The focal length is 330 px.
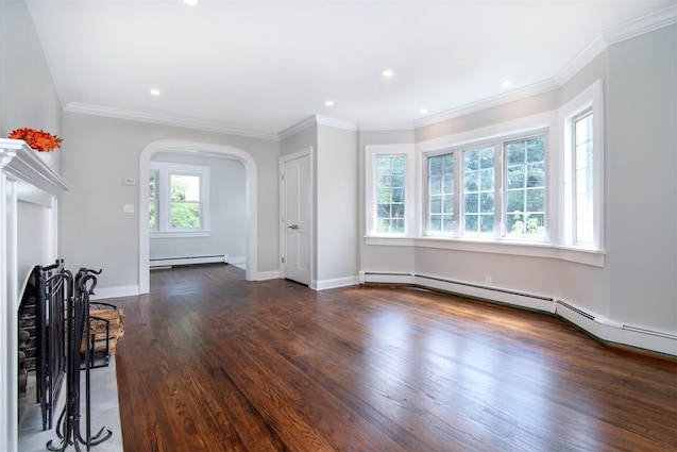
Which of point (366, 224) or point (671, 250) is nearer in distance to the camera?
point (671, 250)

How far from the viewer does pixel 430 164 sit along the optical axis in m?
5.15

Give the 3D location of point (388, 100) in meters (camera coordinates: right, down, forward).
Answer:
(0.65, -1.63, 4.32)

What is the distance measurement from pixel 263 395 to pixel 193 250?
618 centimetres

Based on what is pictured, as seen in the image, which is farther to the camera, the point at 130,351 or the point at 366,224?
the point at 366,224

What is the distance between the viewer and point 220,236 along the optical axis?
7.91m

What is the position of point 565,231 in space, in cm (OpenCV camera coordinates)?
(239, 6, 351)

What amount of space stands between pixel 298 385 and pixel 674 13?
3.82m

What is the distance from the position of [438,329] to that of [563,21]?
2.82 meters

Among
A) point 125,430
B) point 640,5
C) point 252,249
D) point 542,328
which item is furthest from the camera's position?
point 252,249

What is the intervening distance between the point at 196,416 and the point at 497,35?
352cm

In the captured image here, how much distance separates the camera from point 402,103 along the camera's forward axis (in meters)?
4.44

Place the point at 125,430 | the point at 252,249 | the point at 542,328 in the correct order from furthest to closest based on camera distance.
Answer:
the point at 252,249 → the point at 542,328 → the point at 125,430

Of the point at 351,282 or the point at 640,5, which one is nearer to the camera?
the point at 640,5

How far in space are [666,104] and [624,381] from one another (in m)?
2.10

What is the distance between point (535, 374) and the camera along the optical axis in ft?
7.67

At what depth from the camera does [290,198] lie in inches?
227

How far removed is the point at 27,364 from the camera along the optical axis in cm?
199

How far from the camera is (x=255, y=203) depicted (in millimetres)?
5791

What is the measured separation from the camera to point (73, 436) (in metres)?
1.51

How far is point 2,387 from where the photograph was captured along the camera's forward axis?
1.27m

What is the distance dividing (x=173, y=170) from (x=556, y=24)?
709cm

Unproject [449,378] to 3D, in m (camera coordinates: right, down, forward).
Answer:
(0.76, 1.05, 2.29)
